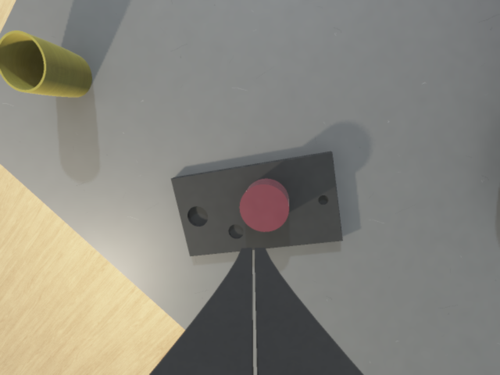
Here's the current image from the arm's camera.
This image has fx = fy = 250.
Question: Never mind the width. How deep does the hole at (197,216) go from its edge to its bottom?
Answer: 0.2 in

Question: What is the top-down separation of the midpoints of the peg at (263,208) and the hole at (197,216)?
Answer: 2.7 in

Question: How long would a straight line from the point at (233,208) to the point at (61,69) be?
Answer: 7.2 in

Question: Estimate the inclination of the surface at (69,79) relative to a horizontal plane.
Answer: 88°

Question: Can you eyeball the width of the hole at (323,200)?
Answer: 0.3 in

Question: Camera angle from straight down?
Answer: 15°

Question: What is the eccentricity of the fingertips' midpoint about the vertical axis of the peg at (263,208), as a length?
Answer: 0.3 in

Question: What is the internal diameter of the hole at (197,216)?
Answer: 0.8 in

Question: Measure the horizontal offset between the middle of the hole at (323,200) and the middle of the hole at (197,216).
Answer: 4.7 in

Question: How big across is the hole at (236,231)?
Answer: 0.6 in

